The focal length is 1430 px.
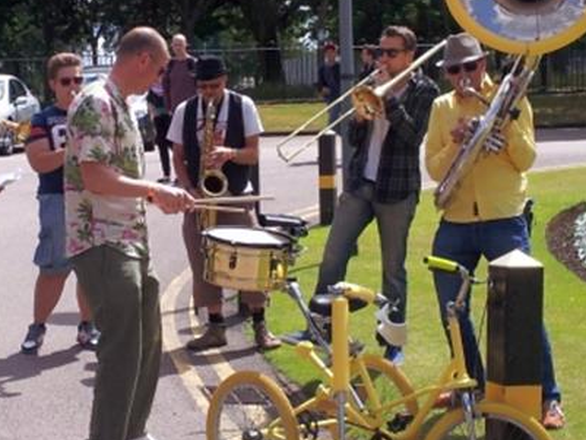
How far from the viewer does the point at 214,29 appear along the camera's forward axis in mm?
57367

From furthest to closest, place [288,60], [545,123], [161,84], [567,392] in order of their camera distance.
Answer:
[288,60]
[545,123]
[161,84]
[567,392]

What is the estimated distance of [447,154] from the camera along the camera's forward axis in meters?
7.14

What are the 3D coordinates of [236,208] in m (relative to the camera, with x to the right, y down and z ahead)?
(-0.31, -0.06, 7.90)

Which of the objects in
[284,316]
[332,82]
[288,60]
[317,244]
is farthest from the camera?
[288,60]

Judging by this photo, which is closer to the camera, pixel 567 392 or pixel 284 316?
pixel 567 392

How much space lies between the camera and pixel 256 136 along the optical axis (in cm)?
920

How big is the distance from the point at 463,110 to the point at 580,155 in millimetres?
16698

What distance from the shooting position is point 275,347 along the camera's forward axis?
365 inches

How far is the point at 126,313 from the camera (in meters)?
6.44

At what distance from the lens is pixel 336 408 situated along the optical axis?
618 centimetres

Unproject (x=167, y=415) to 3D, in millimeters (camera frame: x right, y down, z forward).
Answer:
(-694, 1082, 7890)

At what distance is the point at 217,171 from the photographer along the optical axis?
905 cm

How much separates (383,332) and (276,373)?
91.0 inches

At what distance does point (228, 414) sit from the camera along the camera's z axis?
21.5 ft

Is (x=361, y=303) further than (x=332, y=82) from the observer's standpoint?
No

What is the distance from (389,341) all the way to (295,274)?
229 inches

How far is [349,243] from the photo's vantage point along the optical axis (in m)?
8.42

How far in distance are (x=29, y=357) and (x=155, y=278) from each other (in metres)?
2.88

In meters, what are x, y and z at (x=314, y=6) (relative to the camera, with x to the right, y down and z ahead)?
(0.78, -7.65, 51.60)

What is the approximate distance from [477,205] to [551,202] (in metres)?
8.80

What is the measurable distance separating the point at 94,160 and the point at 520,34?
6.94 feet
